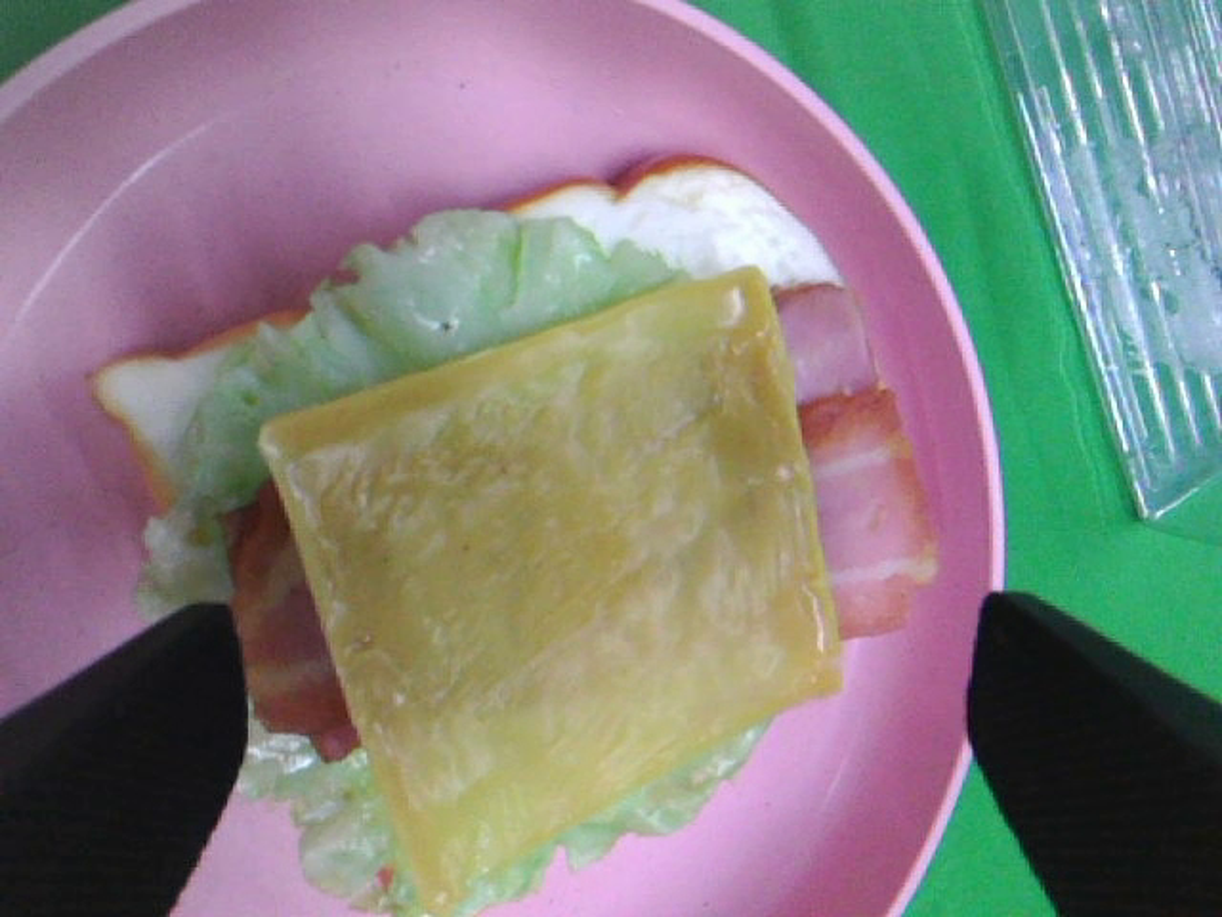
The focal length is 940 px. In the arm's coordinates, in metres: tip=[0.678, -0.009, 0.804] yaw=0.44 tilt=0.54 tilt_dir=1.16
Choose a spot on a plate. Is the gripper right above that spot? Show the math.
Plate: pixel (201, 151)
Going straight down, the gripper lands at: (526, 616)
Gap right in the picture ≈ -0.045 m
Gap up in the picture ≈ 0.073 m
Picture right, in the arm's axes = (cos(yaw), sin(yaw)) = (cos(0.44), sin(0.44)) = (0.905, 0.426)
Picture up, in the arm's axes = (-sin(yaw), cos(yaw)) = (-0.426, 0.905)
Move = gap right × picture right + gap up × picture up = -0.045 × (0.905, 0.426) + 0.073 × (-0.426, 0.905) = (-0.072, 0.047) m
Goal = tip + move = (0.678, -0.009) + (-0.072, 0.047) = (0.606, 0.038) m
Distance to move = √((-0.072)² + 0.047²) = 0.086 m
Lined up (within 0.02 m)? 0.086 ≥ 0.02, so no
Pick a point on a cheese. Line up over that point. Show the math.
Cheese: pixel (558, 535)
Going straight down, the gripper lands at: (526, 616)
Gap right in the picture ≈ 0.005 m
Gap up in the picture ≈ 0.012 m
Picture right, in the arm's axes = (cos(yaw), sin(yaw)) = (cos(0.44), sin(0.44)) = (0.905, 0.426)
Picture up, in the arm's axes = (-sin(yaw), cos(yaw)) = (-0.426, 0.905)
Move = gap right × picture right + gap up × picture up = 0.005 × (0.905, 0.426) + 0.012 × (-0.426, 0.905) = (-0.001, 0.013) m
Goal = tip + move = (0.678, -0.009) + (-0.001, 0.013) = (0.677, 0.004) m
Distance to move = √((-0.001)² + 0.013²) = 0.013 m
Lined up before moving (within 0.02 m)? 0.013 < 0.02, so yes
